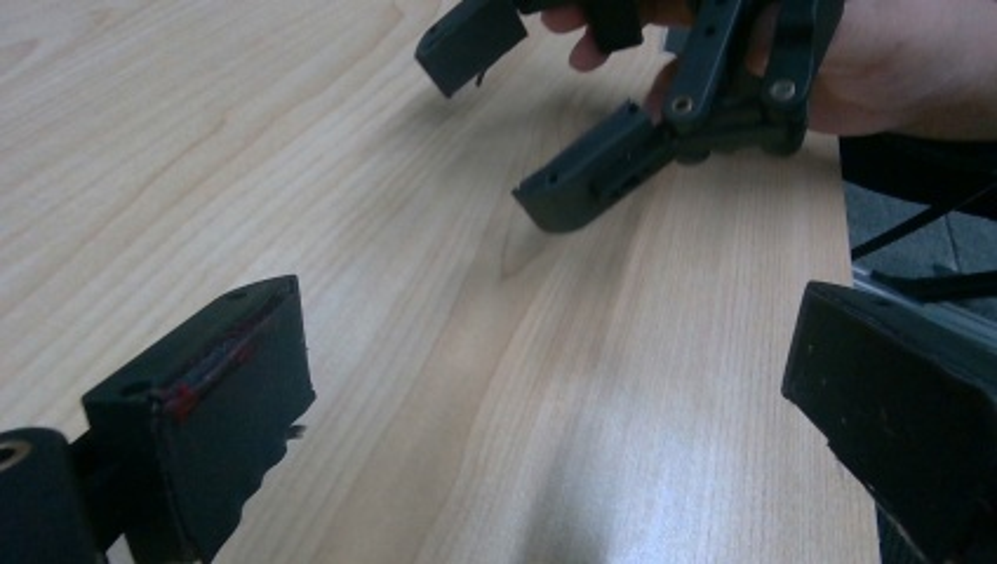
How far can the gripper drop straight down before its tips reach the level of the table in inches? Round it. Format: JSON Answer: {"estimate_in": 2}
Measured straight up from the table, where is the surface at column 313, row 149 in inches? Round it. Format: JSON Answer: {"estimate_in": 0}
